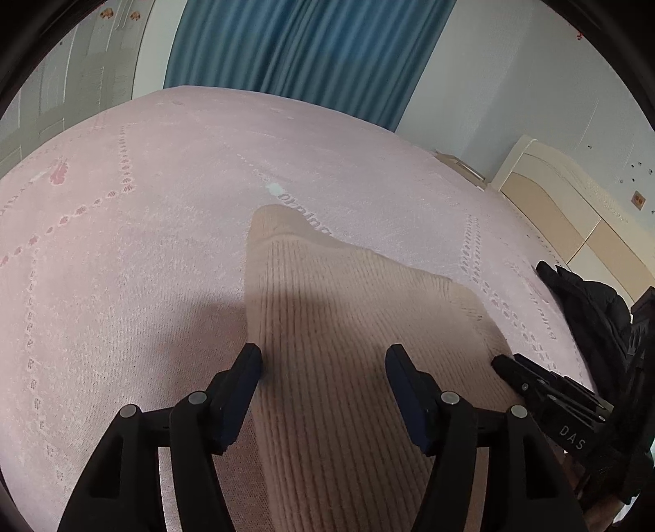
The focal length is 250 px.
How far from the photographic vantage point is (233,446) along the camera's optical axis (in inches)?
4.55

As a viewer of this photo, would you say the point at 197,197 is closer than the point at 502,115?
Yes

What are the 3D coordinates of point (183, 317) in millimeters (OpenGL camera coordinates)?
(-100, -25, -159)

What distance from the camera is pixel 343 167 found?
0.46 m

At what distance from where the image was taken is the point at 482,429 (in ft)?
0.20

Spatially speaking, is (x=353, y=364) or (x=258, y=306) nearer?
(x=353, y=364)

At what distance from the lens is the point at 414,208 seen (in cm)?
44.7

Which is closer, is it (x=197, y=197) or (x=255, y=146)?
(x=197, y=197)

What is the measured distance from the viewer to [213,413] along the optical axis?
0.07 m

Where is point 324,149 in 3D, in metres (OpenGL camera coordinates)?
(0.002, 0.298, -0.508)

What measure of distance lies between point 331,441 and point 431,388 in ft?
0.17

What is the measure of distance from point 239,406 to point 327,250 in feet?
0.48

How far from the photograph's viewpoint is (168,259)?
0.19m

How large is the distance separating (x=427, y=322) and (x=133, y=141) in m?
0.53

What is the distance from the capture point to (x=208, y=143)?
1.198 feet

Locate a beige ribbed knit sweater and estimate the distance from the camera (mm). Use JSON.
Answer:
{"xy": [348, 311], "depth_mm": 163}

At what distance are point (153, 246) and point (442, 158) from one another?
1.42m

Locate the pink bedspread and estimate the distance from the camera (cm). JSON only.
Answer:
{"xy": [143, 229], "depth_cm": 19.5}

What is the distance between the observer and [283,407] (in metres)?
0.11

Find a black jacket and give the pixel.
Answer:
(590,303)
